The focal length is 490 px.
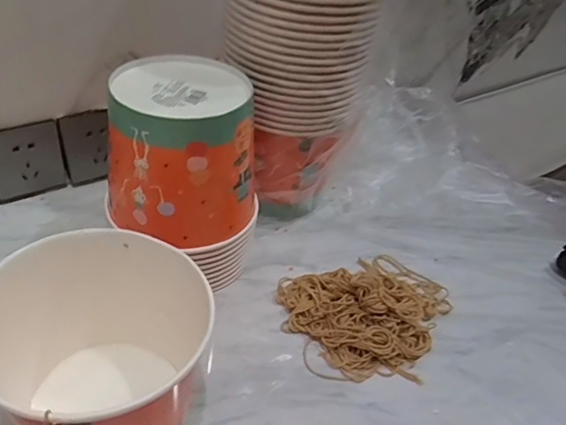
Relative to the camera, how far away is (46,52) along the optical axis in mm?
526

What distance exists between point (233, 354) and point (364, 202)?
11.11 inches

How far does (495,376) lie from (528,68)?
3.108ft

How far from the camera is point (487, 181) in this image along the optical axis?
0.660 m

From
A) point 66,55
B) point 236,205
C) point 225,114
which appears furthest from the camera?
point 66,55

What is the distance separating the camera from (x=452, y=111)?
0.771 meters

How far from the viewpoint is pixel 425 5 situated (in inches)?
34.87

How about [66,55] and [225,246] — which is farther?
[66,55]

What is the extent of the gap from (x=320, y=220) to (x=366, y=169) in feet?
0.420

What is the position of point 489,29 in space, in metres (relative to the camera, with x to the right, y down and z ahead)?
(0.409, -0.362, 1.064)

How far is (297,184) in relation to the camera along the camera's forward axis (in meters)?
0.603

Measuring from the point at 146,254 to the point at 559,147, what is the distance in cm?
124.1

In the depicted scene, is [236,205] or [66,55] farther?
[66,55]

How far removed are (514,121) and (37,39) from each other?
116.0 centimetres

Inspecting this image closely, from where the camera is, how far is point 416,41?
94.5 cm

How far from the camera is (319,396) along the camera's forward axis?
44.5 centimetres

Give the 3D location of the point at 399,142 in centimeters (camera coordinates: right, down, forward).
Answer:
(16.3, -9.7, 73.0)

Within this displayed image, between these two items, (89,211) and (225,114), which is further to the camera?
(89,211)

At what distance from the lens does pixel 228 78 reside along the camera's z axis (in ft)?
1.590

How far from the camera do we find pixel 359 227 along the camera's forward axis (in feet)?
2.069

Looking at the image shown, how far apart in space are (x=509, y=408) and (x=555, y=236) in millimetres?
289

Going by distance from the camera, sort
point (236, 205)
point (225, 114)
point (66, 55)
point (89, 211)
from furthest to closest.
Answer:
point (89, 211)
point (66, 55)
point (236, 205)
point (225, 114)

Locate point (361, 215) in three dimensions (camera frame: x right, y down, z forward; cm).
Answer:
(9.9, 0.6, 64.5)
